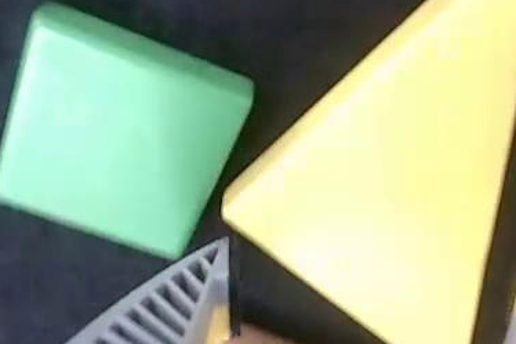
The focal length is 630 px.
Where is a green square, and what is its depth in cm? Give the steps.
Pixel: (123, 127)
Endpoints: (12, 98), (222, 168)
Size in the image = √((222 − 12)² + (168 − 98)²) = 221 px
Physical size ≈ 3.5 cm
Distance = focal length × physical size / size in the image = 630 × 3.5 / 221 = 10.0 cm
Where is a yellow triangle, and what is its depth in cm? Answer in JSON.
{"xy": [371, 198], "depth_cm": 11.1}
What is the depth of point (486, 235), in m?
0.116
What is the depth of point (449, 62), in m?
0.098
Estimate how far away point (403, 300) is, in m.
0.123
